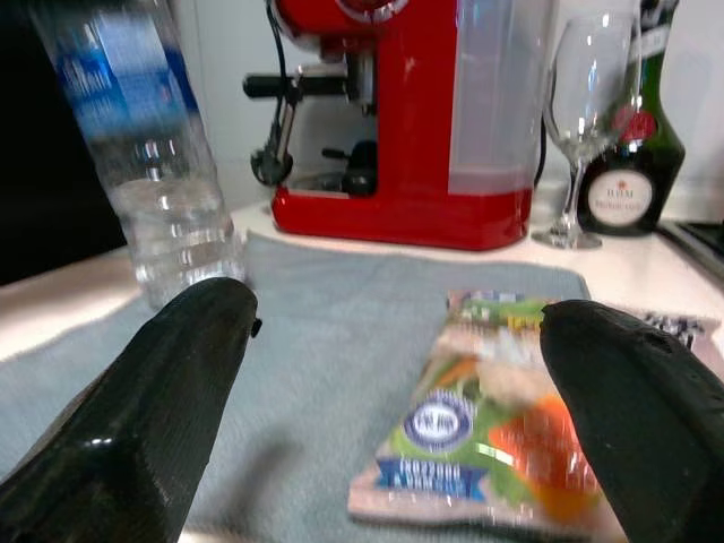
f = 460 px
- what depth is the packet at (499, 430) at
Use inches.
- Estimated at 5.2 inches.
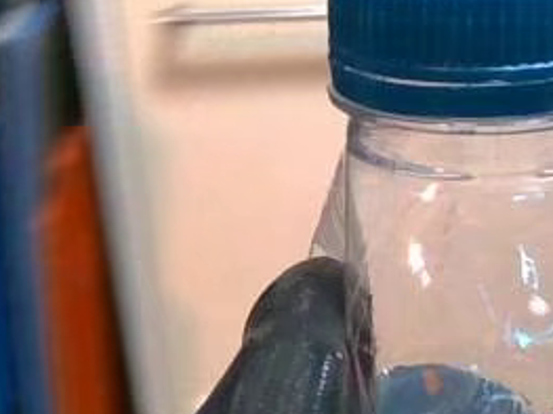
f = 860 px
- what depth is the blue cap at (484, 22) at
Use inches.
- Estimated at 2.6 inches.
